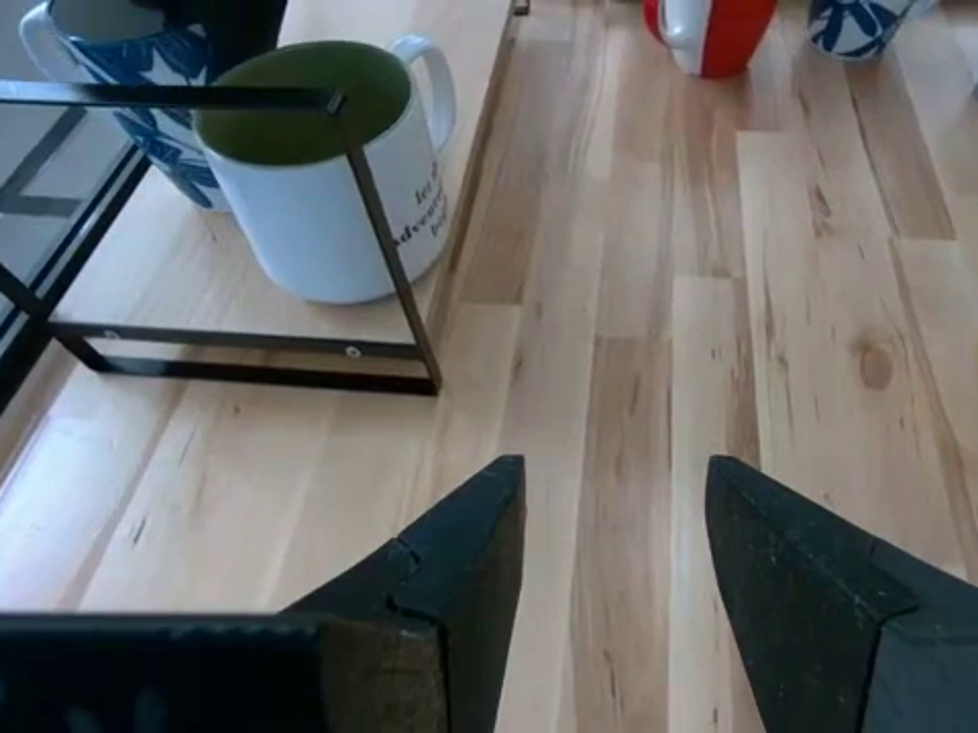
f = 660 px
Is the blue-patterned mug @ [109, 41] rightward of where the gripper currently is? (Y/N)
N

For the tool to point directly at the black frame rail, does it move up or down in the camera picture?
Up

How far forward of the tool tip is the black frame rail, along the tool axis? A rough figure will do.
Around 13 centimetres

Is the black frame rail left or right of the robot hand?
Left

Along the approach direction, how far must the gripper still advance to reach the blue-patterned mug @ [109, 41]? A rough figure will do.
Around 21 centimetres

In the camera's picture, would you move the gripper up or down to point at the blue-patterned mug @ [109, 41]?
Up

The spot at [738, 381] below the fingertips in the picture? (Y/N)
N

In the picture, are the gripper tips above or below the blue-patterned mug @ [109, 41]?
Below

